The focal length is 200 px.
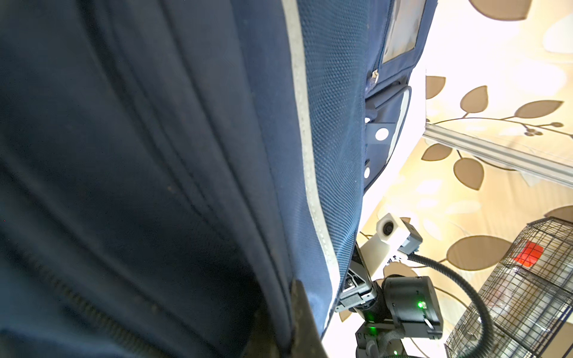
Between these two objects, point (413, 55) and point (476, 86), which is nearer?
point (413, 55)

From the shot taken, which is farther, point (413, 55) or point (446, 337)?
point (446, 337)

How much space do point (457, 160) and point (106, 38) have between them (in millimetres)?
822

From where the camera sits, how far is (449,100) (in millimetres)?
523

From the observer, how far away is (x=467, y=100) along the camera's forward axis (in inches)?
19.38

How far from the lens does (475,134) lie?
57.5cm

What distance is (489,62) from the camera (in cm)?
38.6

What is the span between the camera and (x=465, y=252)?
561 millimetres

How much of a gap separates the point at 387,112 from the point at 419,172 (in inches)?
20.53

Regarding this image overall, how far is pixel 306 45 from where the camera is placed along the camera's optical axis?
7.3 centimetres

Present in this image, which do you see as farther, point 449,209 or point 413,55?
point 449,209

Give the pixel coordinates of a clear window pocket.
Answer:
(400, 33)

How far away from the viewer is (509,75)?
0.385 meters

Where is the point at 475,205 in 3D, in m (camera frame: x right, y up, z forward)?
(0.548, -0.072, 0.576)

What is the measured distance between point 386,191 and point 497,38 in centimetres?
45.8

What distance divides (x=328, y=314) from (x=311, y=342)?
0.219ft

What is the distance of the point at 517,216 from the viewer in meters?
0.524

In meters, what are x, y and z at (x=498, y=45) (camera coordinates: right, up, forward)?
(0.377, 0.222, 0.353)
